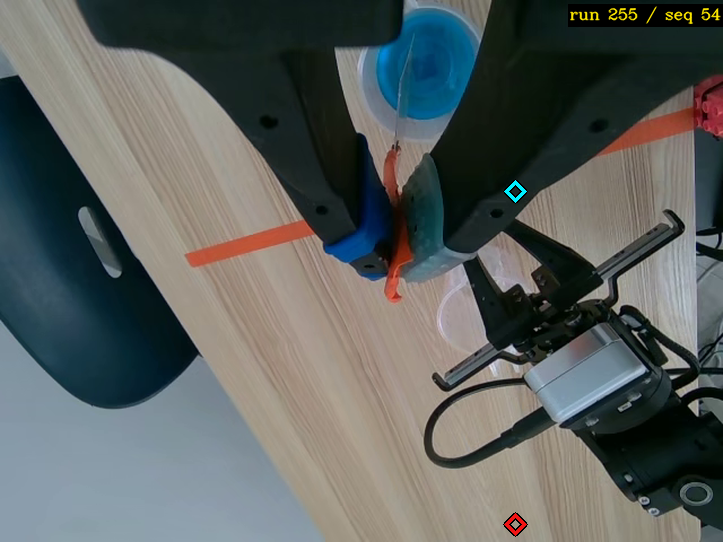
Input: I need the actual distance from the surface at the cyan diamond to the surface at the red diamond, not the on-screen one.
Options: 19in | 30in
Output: 30in
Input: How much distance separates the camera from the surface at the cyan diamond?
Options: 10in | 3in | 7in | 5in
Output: 3in
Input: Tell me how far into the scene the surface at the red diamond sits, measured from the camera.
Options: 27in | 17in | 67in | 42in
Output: 27in
